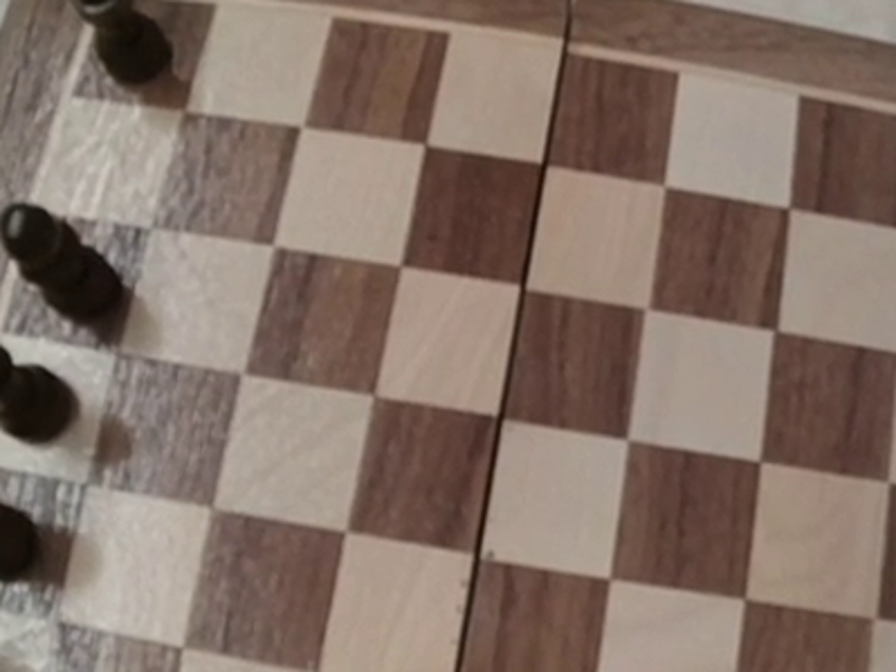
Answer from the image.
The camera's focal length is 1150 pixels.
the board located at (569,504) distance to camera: 247 mm
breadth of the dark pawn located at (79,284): 13 mm
